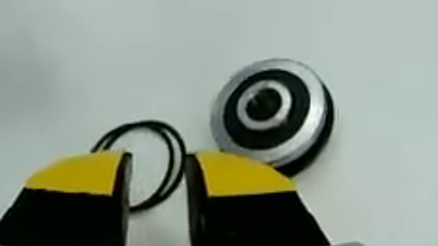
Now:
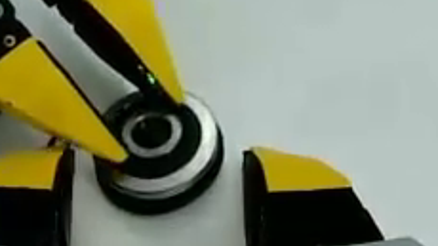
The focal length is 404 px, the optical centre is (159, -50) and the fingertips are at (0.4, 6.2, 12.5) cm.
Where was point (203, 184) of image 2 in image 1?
[319, 143]
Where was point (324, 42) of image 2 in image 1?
out of view
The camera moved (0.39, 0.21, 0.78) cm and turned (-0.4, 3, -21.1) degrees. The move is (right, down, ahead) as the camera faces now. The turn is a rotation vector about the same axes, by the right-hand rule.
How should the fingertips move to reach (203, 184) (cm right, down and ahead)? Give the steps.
Same point in image 1: (319, 143)
Lens distortion: too large to triangulate
Depth by eye ≈ 11.0 cm
Right of the camera ≈ 1.3 cm
Down from the camera ≈ 7.2 cm
Offset = (right, down, depth) - fingertips = (1.3, 7.2, 11.0) - (0.4, 6.2, 12.5) = (0.9, 1.0, -1.5) cm
Would the fingertips close on that exact spot? maybe
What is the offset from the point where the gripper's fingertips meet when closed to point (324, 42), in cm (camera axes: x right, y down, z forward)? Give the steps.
Same point in image 1: out of view, so can't triangulate
Depth by eye ≈ 16.7 cm
Right of the camera ≈ 7.4 cm
Down from the camera ≈ 4.1 cm
Offset = (right, down, depth) - fingertips = (7.4, 4.1, 16.7) - (0.4, 6.2, 12.5) = (7.0, -2.1, 4.2) cm
Would the fingertips close on that exact spot? no
